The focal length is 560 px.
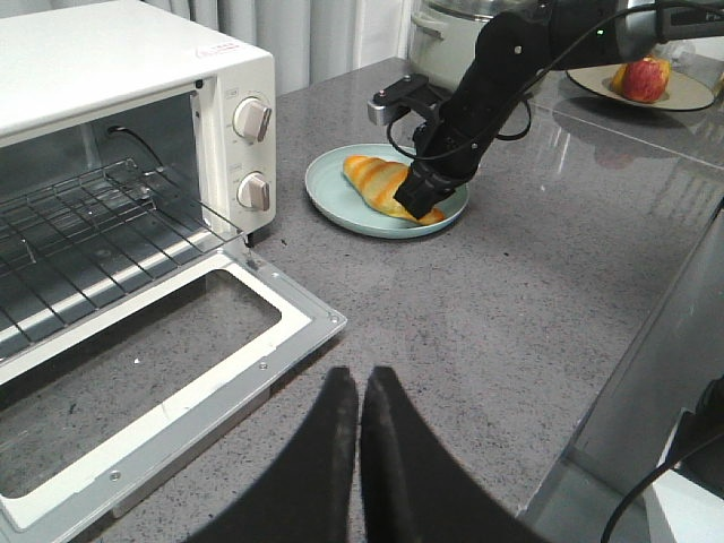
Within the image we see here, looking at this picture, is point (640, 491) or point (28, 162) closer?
point (640, 491)

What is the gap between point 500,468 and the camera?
0.410 m

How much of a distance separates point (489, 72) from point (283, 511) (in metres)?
0.474

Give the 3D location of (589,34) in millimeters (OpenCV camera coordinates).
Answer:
(169, -159, 418)

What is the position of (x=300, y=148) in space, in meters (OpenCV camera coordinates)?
(-0.085, -0.137, 0.761)

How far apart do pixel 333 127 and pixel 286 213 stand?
0.763 feet

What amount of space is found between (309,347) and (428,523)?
38.3 cm

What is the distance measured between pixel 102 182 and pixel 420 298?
33.6cm

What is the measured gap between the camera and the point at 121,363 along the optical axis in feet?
1.478

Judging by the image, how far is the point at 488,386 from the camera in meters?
0.470

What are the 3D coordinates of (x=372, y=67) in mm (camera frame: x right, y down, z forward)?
(18, -332, 1022)

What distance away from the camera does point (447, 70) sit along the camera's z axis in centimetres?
92.3

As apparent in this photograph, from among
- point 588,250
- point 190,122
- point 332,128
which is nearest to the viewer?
point 190,122

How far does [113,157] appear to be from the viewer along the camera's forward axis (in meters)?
0.556

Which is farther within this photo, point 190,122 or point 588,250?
point 588,250

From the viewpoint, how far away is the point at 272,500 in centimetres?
6.8

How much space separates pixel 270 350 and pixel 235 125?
190 millimetres

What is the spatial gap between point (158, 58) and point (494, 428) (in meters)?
0.383

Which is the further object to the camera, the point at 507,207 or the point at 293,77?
the point at 293,77

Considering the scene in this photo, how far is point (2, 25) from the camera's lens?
452 mm

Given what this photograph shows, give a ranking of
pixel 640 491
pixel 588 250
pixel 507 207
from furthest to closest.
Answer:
1. pixel 507 207
2. pixel 588 250
3. pixel 640 491

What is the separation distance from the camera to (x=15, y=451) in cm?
38.4

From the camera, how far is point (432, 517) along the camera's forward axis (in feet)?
0.211
